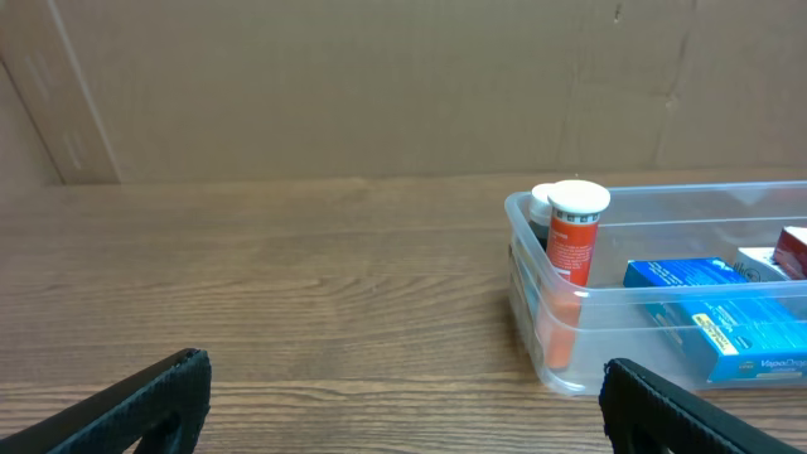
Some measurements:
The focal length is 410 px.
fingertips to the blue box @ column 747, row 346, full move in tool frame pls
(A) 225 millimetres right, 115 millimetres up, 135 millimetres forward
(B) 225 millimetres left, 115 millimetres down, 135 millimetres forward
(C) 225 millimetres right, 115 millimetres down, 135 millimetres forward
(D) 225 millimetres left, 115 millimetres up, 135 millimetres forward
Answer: (C)
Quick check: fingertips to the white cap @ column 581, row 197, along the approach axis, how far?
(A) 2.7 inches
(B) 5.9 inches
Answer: (B)
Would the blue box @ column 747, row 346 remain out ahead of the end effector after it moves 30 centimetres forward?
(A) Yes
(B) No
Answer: (B)
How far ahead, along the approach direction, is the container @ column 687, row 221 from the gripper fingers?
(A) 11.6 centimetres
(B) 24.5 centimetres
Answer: (B)
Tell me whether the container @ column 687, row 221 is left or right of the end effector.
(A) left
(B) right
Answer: (B)
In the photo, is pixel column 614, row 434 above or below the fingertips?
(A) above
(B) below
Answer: (B)
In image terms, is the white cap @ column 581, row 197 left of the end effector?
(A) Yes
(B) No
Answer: (B)
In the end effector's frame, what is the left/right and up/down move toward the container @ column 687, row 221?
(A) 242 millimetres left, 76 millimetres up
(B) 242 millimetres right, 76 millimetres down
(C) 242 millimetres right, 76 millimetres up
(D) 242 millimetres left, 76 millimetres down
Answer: (B)
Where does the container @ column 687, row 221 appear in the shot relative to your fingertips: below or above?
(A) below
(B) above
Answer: (B)
